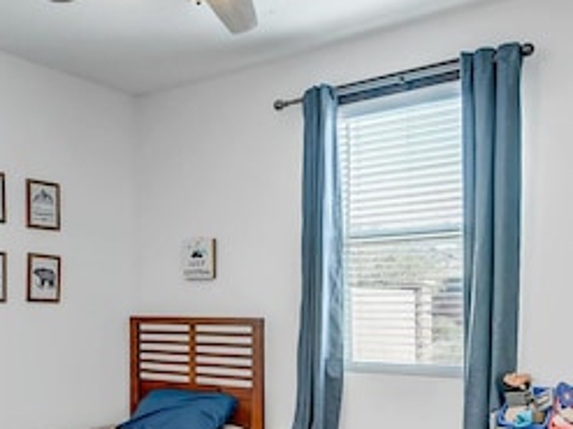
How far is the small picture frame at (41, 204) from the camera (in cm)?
414.5
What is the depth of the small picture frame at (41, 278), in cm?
415.6
